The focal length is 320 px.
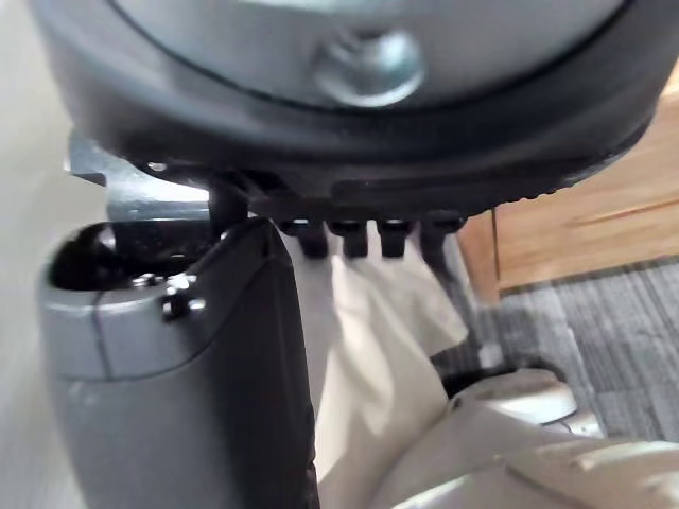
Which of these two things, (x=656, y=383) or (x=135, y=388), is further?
(x=656, y=383)

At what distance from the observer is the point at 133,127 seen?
1.91 inches

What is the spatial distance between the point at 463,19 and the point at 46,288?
0.07 m

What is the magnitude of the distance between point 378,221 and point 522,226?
44.9 centimetres

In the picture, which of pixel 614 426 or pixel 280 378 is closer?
pixel 280 378

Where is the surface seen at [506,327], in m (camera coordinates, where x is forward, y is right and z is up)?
(0.609, 0.306, -0.129)

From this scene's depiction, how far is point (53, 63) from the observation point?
0.152 feet

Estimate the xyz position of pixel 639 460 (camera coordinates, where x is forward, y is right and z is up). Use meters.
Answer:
(0.167, 0.157, -0.108)

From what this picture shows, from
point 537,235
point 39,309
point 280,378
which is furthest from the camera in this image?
point 537,235

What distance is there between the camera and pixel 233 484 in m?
0.06

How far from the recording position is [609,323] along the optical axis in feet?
1.82

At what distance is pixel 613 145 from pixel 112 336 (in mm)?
86

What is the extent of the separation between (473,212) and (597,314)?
650 millimetres

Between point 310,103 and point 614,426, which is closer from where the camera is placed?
point 310,103

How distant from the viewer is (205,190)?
55 mm

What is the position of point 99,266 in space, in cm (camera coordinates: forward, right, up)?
(5.6, -4.3, -0.1)

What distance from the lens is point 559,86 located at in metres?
0.05

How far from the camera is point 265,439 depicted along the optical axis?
6.1cm

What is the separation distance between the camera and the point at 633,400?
0.52m

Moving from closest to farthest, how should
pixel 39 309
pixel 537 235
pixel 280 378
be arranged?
pixel 39 309 < pixel 280 378 < pixel 537 235

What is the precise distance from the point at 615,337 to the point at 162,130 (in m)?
0.72

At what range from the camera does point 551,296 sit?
1.948 feet

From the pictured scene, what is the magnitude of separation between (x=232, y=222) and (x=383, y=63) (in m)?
0.04
